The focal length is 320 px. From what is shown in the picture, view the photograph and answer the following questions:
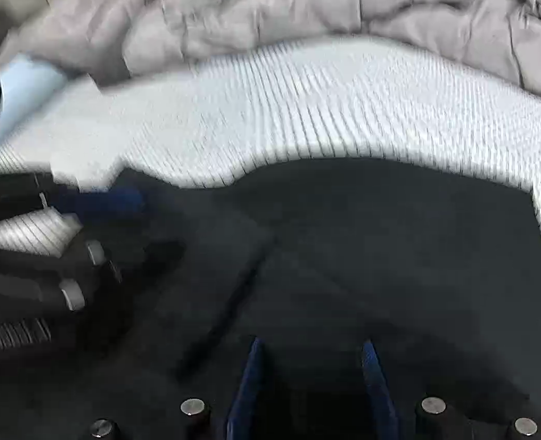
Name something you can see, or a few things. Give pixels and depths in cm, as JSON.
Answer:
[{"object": "mattress", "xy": [402, 94], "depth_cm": 28.5}]

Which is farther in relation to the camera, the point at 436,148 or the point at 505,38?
the point at 505,38

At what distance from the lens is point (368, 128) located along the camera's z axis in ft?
0.813

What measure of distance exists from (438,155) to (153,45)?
0.483 meters

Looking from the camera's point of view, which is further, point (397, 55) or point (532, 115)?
point (397, 55)

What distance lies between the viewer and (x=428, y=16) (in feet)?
1.201

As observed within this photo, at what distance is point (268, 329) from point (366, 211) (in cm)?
8.3

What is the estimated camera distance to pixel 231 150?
0.258m

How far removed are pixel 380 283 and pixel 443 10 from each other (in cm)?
46.3

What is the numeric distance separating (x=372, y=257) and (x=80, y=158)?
345 mm

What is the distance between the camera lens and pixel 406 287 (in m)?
0.132

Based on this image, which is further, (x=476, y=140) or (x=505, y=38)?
(x=505, y=38)

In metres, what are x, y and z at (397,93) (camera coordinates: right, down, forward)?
(0.123, -0.133, 0.289)

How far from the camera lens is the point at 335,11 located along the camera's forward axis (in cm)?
42.0

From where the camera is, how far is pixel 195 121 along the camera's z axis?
31.4 centimetres

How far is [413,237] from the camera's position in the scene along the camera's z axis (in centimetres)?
15.0

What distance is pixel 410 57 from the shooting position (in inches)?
14.22

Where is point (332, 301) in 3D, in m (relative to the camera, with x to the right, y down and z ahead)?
(0.027, 0.035, 0.134)
